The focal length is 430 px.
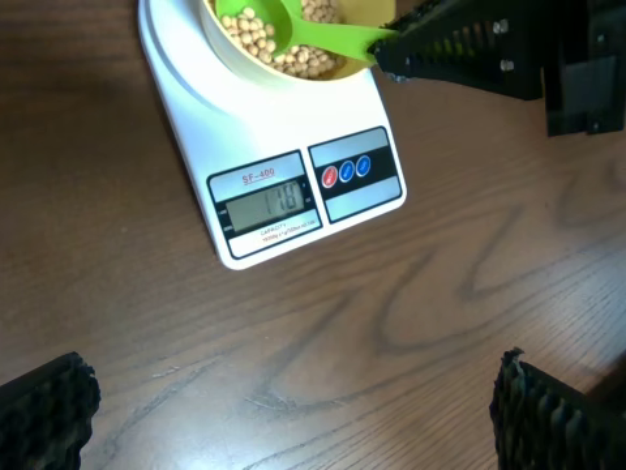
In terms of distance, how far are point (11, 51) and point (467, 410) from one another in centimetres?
41.1

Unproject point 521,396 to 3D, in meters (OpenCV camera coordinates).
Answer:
(0.044, 0.034, 0.090)

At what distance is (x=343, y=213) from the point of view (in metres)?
0.305

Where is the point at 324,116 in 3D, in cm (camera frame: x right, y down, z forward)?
(0.8, -8.3, 29.8)

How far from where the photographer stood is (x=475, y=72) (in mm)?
209

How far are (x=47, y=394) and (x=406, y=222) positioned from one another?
0.976 ft

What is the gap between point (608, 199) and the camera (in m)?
0.460

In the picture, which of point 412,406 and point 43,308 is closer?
point 43,308

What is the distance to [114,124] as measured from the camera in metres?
0.261

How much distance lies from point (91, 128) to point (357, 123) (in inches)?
7.02

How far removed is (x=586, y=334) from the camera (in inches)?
16.57

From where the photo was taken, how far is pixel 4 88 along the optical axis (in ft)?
0.781

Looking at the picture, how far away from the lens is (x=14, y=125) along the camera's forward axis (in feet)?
0.781

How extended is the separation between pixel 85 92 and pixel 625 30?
272 mm

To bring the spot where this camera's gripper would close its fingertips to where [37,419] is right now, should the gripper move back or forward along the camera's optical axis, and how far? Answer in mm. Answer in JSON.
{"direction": "back", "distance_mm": 19}

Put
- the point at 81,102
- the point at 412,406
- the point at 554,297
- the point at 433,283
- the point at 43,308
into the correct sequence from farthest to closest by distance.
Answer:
1. the point at 554,297
2. the point at 433,283
3. the point at 412,406
4. the point at 81,102
5. the point at 43,308

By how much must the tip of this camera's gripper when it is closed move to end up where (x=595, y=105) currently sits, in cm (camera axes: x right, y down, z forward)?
(11.6, -8.5, 7.5)

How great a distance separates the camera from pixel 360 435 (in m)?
0.308

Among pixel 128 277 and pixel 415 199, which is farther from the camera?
pixel 415 199

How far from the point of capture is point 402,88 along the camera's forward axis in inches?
14.16

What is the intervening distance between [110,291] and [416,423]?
0.801 feet

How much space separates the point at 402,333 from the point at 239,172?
17.6 cm

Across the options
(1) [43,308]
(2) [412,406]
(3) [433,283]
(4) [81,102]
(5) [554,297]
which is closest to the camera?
(1) [43,308]

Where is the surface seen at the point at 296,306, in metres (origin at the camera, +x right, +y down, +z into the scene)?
(-0.012, 0.050, 0.299)

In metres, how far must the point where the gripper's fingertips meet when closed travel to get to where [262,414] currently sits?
0.206

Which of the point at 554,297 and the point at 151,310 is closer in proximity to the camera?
the point at 151,310

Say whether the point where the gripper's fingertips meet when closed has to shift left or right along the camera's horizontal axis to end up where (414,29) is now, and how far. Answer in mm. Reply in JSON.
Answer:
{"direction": "right", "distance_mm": 52}
